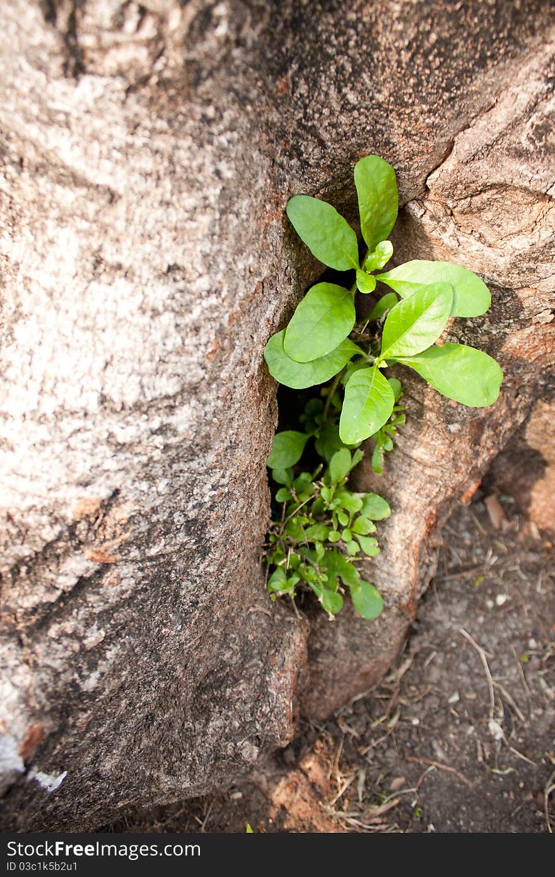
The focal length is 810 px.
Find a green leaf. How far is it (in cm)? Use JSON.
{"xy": [442, 272], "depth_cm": 42.5}
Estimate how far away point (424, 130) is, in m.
0.404
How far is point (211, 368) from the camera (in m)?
0.396
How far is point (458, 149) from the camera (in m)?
0.410
